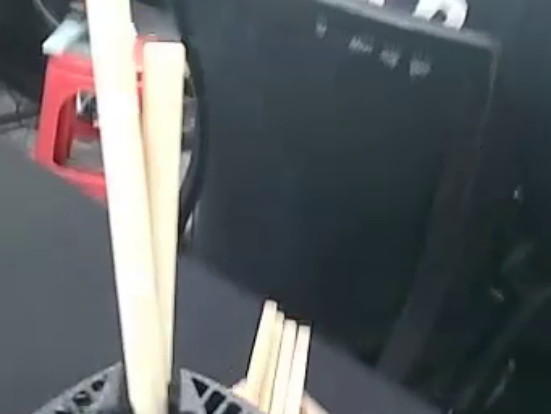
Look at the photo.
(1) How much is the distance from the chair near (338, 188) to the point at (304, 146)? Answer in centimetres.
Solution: Approximately 5.0 cm.
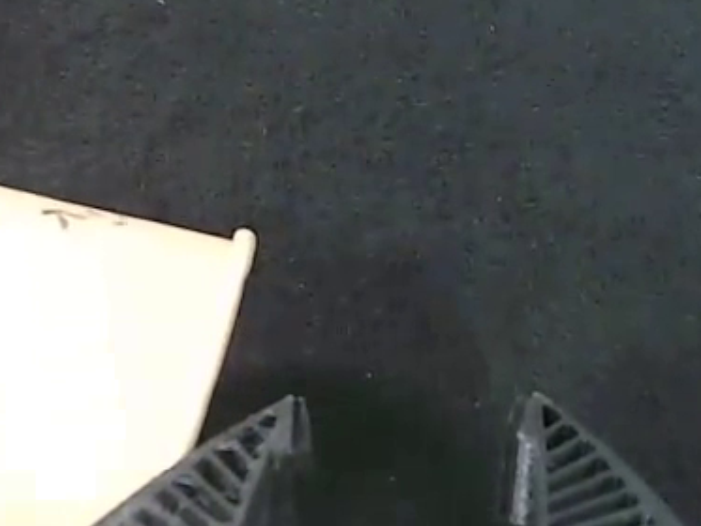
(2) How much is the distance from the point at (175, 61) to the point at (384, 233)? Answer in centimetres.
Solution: Approximately 7.0 cm.
